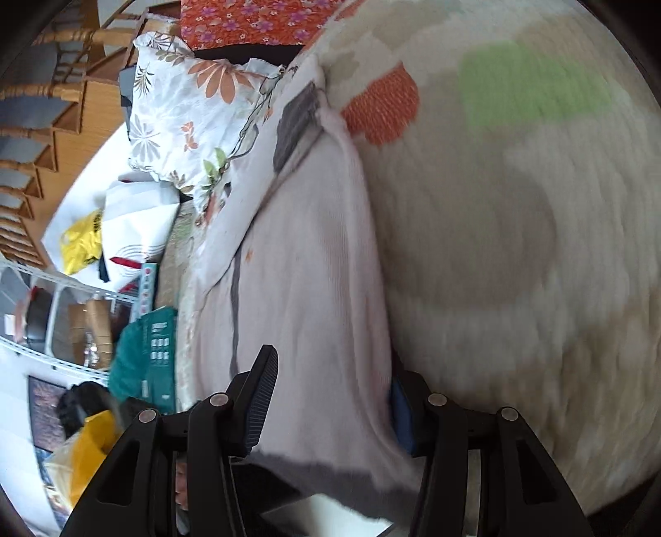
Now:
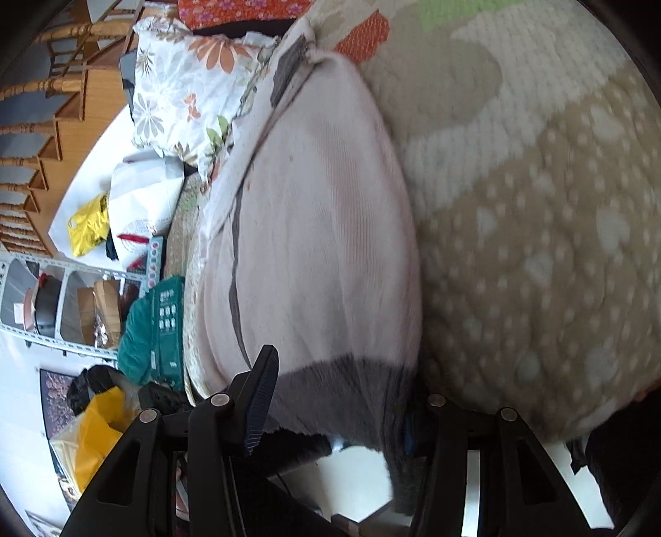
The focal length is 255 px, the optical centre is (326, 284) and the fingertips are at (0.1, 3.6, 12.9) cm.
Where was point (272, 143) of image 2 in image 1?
[274, 217]
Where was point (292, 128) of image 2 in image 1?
[296, 209]
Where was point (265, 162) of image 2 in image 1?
[267, 239]
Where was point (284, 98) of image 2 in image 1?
[288, 164]
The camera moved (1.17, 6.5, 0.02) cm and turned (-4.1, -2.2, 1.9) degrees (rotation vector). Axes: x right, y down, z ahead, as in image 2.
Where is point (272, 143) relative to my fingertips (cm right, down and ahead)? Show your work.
Match in image 1: (274, 217)
Lens distortion: too large to triangulate
Depth ≈ 22.8 cm
Right of the camera ≈ -5.5 cm
Down from the camera ≈ -14.3 cm
From the fingertips = (right, down, depth) - fingertips = (-5.5, -14.3, 22.8) - (0.1, 3.6, 12.9) = (-5.6, -17.9, 9.9) cm
Is that point where the fingertips would close? no
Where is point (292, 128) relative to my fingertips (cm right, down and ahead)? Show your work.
Match in image 1: (296, 209)
Lens distortion: too large to triangulate
Depth ≈ 19.3 cm
Right of the camera ≈ -3.0 cm
Down from the camera ≈ -13.8 cm
From the fingertips = (right, down, depth) - fingertips = (-3.0, -13.8, 19.3) - (0.1, 3.6, 12.9) = (-3.1, -17.4, 6.4) cm
Is that point where the fingertips would close? no
